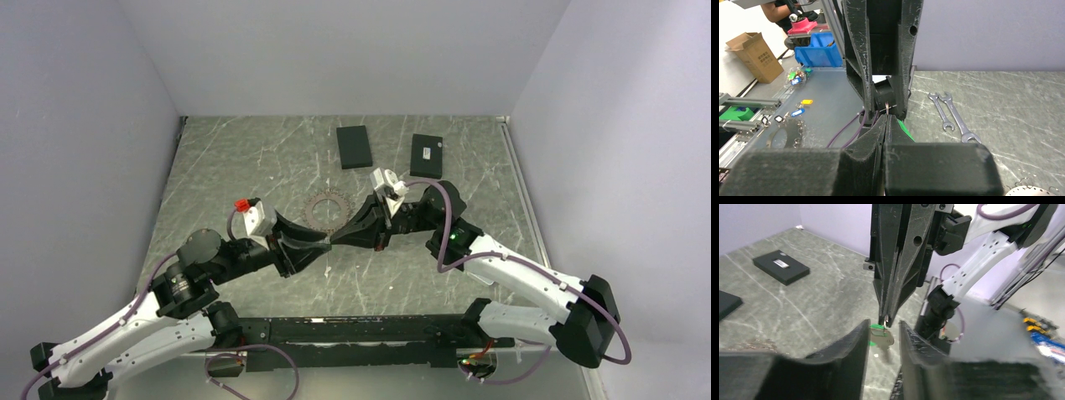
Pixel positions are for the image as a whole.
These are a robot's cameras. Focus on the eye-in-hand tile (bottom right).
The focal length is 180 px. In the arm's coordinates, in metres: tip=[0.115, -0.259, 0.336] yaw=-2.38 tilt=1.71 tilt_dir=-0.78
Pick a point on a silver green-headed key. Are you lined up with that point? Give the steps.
Silver green-headed key: at (882, 338)
Going straight down, the gripper lands at: (880, 336)
Gap right in the picture ~ 0.003 m
Gap up in the picture ~ 0.000 m
Picture right, in the arm's axes = (cos(yaw), sin(yaw)) = (cos(-2.38), sin(-2.38)) = (-0.724, -0.690)
Picture up, in the arm's axes = (-sin(yaw), cos(yaw)) = (0.690, -0.724)
Move = gap right * picture right + gap up * picture up = 0.003 * (-0.724, -0.690) + 0.000 * (0.690, -0.724) = (-0.002, -0.002) m
New position = tip + move = (0.115, -0.259) + (-0.002, -0.002) = (0.113, -0.261) m
Length of the move = sqrt((-0.002)**2 + (-0.002)**2) = 0.003 m
Lined up (within 0.02 m)? 0.003 < 0.02, so yes
